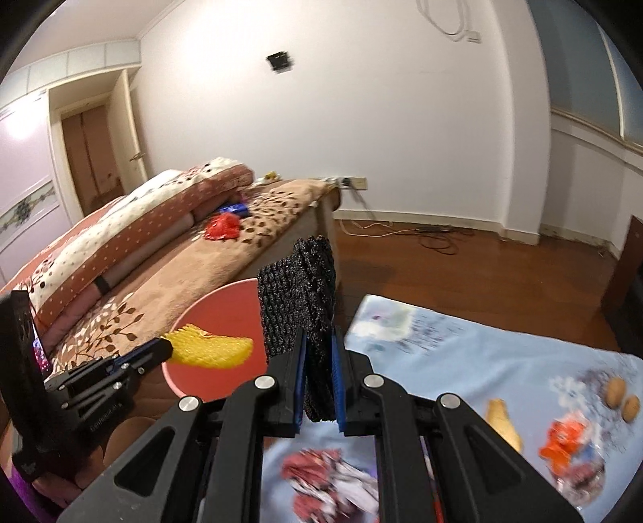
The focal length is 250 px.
Which is more close to camera, the surface at (217, 280) or the surface at (261, 131)? Reply in plain English. Answer: For the surface at (217, 280) versus the surface at (261, 131), closer to the camera is the surface at (217, 280).
Which is more close to camera, the surface at (525, 299) or the surface at (144, 191)? Reply in plain English. Answer: For the surface at (525, 299) versus the surface at (144, 191), closer to the camera is the surface at (144, 191).
Which is more close to camera, the surface at (410, 180) or the surface at (140, 400)? Reply in plain English. Answer: For the surface at (410, 180) versus the surface at (140, 400), closer to the camera is the surface at (140, 400).
What's the depth of the surface at (285, 150) in this frame? Reply in plain English. Answer: The depth of the surface at (285, 150) is 1672 mm.
